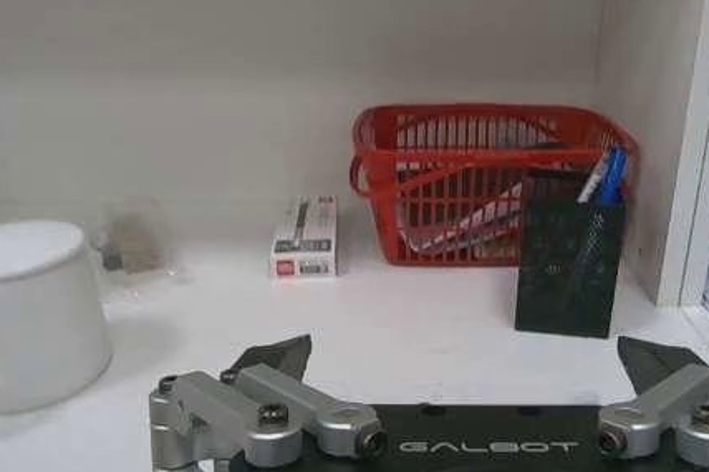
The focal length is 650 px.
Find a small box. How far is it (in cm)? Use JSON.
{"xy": [305, 236], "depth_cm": 59.8}
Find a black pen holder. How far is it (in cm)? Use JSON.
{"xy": [570, 264], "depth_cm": 46.9}
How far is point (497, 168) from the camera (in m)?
0.541
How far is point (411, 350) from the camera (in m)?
0.471
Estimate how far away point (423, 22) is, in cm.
67.3
